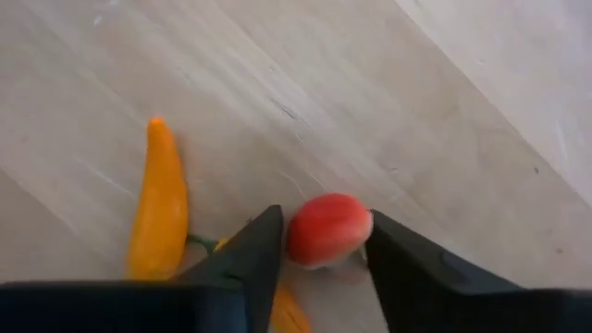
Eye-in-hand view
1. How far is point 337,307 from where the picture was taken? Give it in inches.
4.4
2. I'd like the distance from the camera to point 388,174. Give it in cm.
11.0
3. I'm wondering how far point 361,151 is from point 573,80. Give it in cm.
8.7
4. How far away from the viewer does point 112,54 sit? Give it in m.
0.099
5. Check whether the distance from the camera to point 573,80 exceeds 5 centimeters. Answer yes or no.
Yes
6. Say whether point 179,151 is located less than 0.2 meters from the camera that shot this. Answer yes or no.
Yes
